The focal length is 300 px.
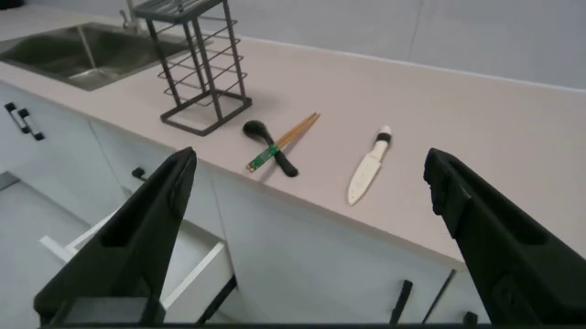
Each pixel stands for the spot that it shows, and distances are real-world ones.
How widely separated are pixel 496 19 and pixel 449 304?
2.105ft

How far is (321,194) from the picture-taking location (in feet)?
1.352

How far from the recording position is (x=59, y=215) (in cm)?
140.1

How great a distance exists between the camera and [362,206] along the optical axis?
0.393 m

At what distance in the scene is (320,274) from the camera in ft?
1.721

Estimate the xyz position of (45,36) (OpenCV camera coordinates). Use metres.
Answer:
(-0.930, -0.490, 1.125)

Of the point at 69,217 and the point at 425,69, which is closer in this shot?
the point at 425,69

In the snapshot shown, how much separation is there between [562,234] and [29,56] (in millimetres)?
1557

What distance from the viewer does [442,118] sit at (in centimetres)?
56.8

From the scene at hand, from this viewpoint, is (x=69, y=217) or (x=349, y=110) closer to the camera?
(x=349, y=110)

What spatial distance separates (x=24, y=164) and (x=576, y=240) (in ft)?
5.915

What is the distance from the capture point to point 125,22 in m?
1.040

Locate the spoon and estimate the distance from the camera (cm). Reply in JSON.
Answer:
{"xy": [268, 144], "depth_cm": 47.7}

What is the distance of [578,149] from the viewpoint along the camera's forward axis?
19.10 inches

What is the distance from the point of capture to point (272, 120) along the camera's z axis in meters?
0.574

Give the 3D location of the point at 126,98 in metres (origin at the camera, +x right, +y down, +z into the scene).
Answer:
(-0.369, -0.150, 0.670)

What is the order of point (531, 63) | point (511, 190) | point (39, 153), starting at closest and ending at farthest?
point (511, 190), point (531, 63), point (39, 153)
